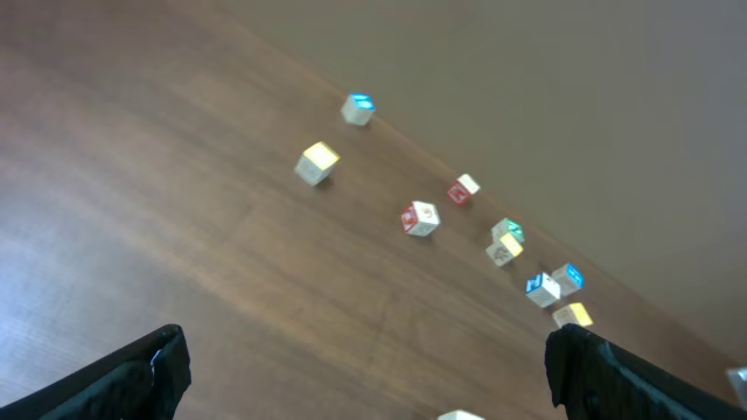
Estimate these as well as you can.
Input: Does the cube at pixel (318,161) measure less than 100 mm from side to side?
Output: Yep
Input: What's the camera depth reading for the cube at pixel (318,161) (millimeters)?
Output: Approximately 411 mm
